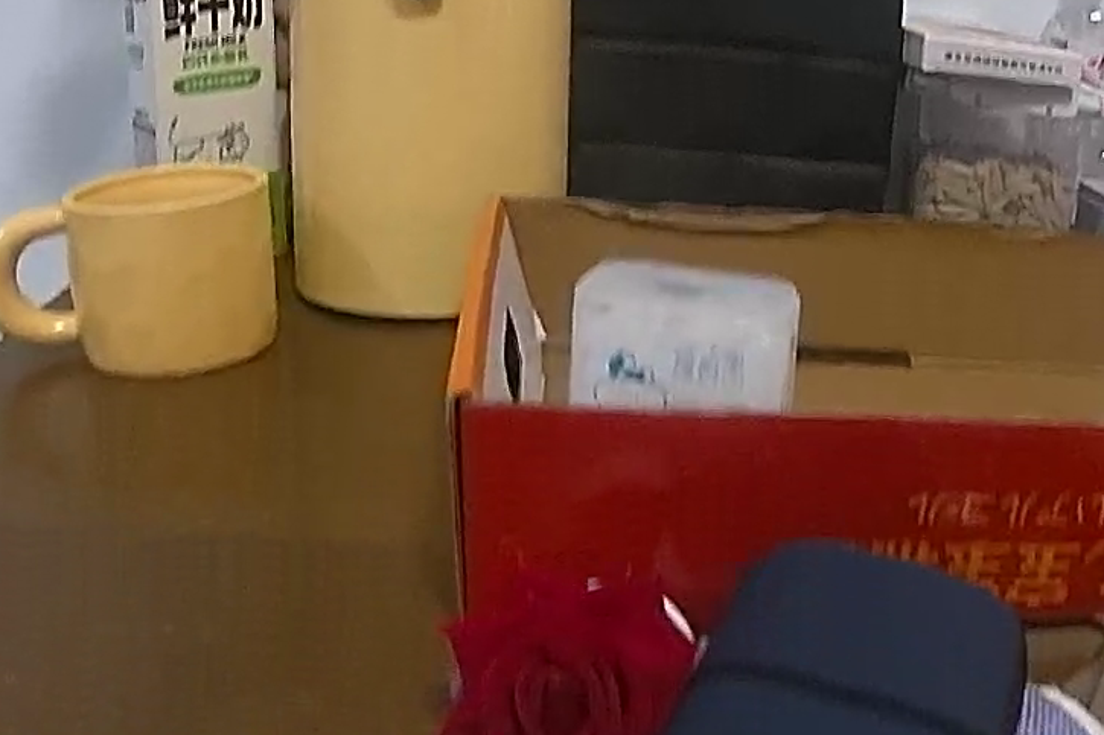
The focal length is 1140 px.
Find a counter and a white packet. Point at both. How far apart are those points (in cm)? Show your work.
Counter: at (116, 592), depth: about 32.0 cm
White packet: at (682, 341), depth: about 31.2 cm
Offset in the image plane: about 18.3 cm
Depth offset = 32.0 - 31.2 = 0.8 cm
Straight-line distance = sqrt(offset in the image plane^2 + depth offset^2) = sqrt(18.3^2 + 0.8^2) = 18.3 cm
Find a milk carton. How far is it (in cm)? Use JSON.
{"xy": [200, 22], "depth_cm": 55.1}
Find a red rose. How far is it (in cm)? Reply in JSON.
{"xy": [561, 684], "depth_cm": 22.8}
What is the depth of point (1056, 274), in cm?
49.3
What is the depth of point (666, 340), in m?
0.313
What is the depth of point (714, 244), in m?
0.485
